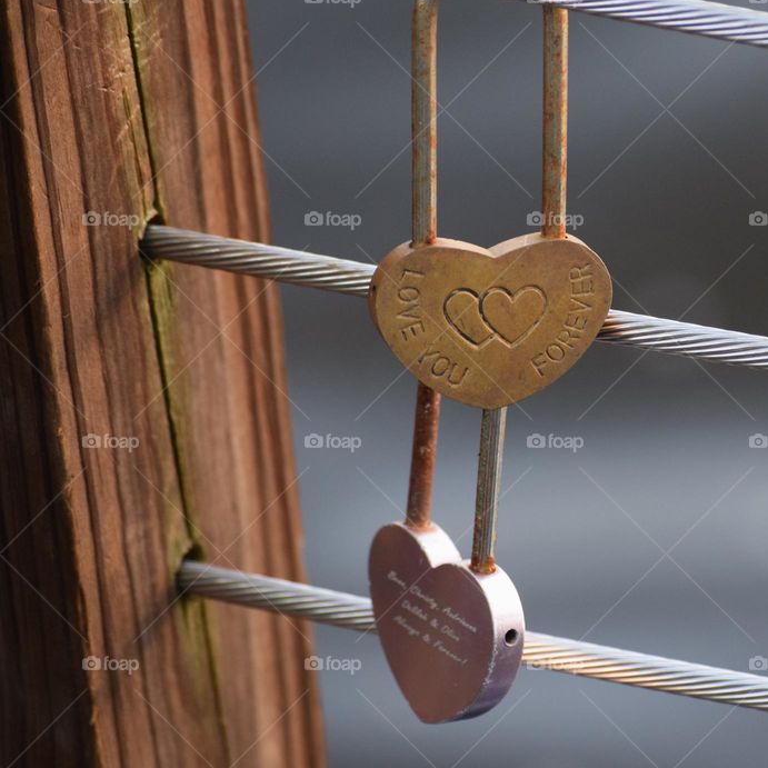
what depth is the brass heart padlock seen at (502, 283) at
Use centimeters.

~39 centimetres

